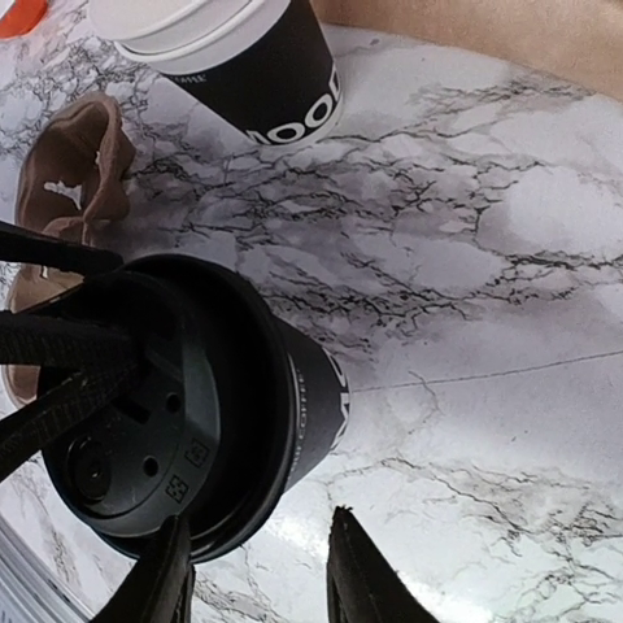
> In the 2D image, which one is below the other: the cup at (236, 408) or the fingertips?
The fingertips appear below the cup at (236, 408) in the 2D image.
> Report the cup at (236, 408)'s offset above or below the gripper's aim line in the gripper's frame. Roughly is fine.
It's 1 inch up in the gripper's frame.
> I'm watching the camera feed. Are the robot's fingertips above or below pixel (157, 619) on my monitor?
In the shot, the robot's fingertips are above pixel (157, 619).
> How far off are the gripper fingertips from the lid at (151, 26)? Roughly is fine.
6 inches away.
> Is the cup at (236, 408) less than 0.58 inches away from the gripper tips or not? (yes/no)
no
